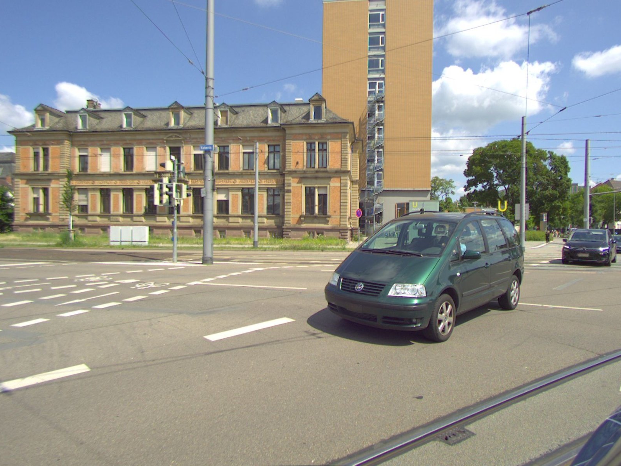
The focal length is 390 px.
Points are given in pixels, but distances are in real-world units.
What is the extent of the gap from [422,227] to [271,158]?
3913cm

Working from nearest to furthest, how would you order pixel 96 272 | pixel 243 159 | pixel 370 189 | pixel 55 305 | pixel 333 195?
pixel 55 305, pixel 96 272, pixel 333 195, pixel 243 159, pixel 370 189

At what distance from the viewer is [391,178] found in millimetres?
62374

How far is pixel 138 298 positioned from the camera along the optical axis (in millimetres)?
8000

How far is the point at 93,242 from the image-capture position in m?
30.0

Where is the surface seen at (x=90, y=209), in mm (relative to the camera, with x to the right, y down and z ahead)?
(-23233, -2368, 40535)

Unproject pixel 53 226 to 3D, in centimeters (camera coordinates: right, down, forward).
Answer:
(-2689, -68, 4026)

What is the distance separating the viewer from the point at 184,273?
12.0m

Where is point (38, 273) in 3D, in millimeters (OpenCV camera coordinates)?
(-8704, 1231, 12307)

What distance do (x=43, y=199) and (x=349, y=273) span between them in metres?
45.9

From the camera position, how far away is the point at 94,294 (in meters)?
8.58

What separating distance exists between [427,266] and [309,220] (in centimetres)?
3127

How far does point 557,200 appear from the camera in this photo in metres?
77.9

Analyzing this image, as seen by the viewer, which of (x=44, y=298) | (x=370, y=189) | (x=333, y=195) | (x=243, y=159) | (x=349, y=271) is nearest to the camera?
(x=349, y=271)

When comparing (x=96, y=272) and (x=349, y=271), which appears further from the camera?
(x=96, y=272)

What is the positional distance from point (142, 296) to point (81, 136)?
39878 mm

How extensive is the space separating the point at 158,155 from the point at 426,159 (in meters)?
40.9

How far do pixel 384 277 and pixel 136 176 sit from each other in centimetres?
3983

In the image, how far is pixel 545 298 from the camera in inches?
322

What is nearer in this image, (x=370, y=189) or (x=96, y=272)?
(x=96, y=272)

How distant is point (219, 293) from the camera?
847 centimetres

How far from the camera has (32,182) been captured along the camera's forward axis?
133 ft
